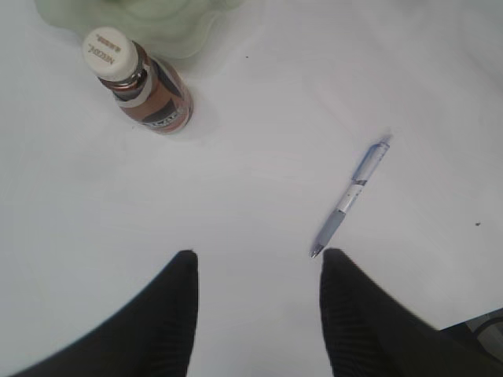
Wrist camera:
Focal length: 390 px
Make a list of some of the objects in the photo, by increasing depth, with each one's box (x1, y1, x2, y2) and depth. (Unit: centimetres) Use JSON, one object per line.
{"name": "brown bottle", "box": [83, 27, 193, 134], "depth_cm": 29.3}
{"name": "blue pen", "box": [310, 135, 391, 258], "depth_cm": 39.6}
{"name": "light green dish", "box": [35, 0, 244, 58], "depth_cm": 41.3}

